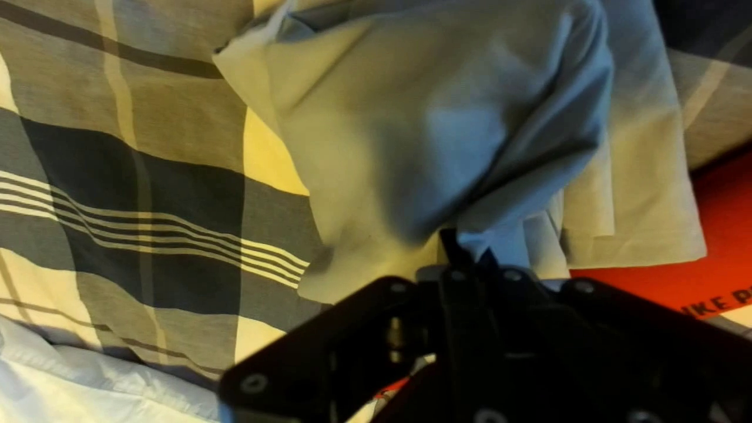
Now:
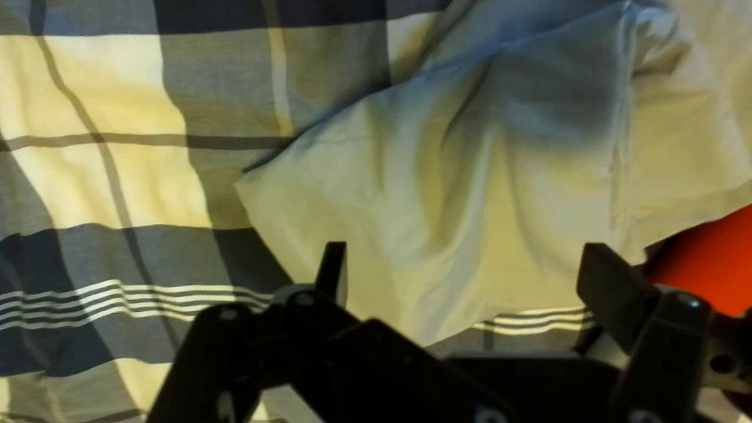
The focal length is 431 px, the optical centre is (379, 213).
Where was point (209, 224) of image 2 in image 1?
[15, 108]
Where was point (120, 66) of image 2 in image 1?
out of view
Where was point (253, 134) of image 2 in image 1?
[67, 16]
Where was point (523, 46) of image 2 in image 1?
[393, 25]
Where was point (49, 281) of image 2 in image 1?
out of view
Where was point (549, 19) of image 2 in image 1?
out of view
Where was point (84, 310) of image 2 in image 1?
out of view
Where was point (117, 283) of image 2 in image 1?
out of view
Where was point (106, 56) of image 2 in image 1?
out of view
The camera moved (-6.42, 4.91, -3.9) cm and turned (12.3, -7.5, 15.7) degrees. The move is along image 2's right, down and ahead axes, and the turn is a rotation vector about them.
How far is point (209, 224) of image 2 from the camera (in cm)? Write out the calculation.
In image 1: (15, 108)
Lens distortion: small
Without the rotation = (15, 108) rotated by (-12.3, 7.5, -15.7) degrees = (102, 291)
Shift in x = 102 - 209 = -107 px
Pixels from centre = 102 - 379 = -277 px
Depth = (focal length × move right - pixels from centre × move ahead) / shift = (431 × (-6.42) - (-277) × (-3.9)) / (-107) = (-2767.02 - 1080.3) / (-107) = -3847.32 / (-107) = 36.0 cm
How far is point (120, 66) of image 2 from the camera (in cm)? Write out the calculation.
In image 1: out of view, so can't triangulate
Estimated depth ≈ 29.9 cm
